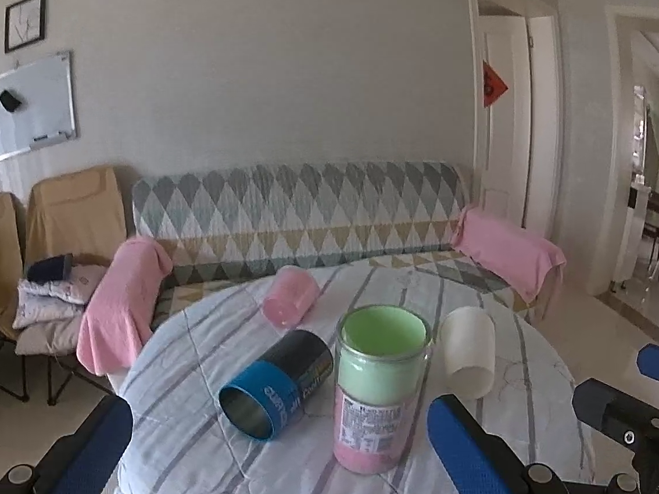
**Set the gripper width for the pink cup: how wide is it? Report lengths in cm.**
Somewhere near 6.2 centimeters.

**How far from the pink cup at [293, 293] is the white roll at [467, 332]? Report lengths in cm.**
About 23.1 centimeters, straight-line.

**In this picture, how far from the camera is the white roll at [467, 332]? Report lengths in cm.**
About 34.3 centimeters.

**Report the depth value at the pink cup. Report lengths in cm.**
Approximately 48.0 centimeters.

